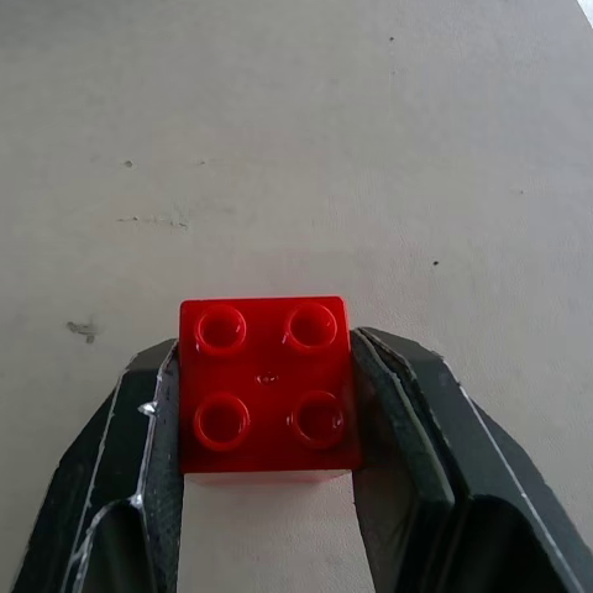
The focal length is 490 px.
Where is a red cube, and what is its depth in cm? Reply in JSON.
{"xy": [264, 387], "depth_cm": 8.4}
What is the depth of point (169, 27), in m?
0.162
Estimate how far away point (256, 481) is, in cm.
9.4
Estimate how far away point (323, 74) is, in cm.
15.1
